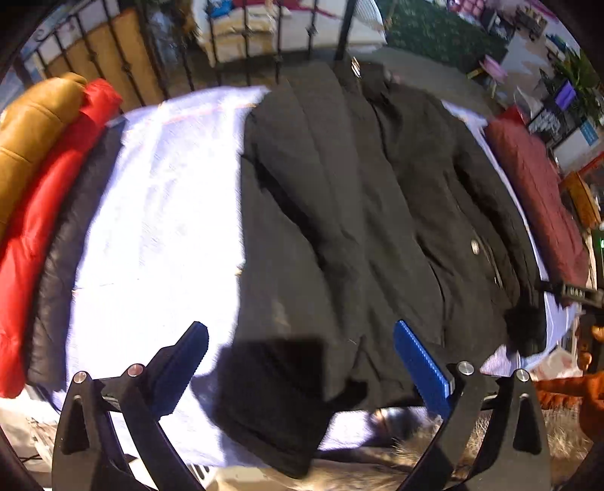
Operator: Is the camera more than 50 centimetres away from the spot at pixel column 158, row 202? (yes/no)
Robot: No.
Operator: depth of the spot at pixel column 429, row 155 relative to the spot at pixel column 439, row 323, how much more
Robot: 7.8 centimetres.
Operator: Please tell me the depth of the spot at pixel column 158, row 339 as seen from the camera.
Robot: 25.7 centimetres.
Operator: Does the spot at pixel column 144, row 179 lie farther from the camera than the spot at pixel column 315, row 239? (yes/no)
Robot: Yes.
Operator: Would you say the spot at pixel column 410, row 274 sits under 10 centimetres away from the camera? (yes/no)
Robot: No.
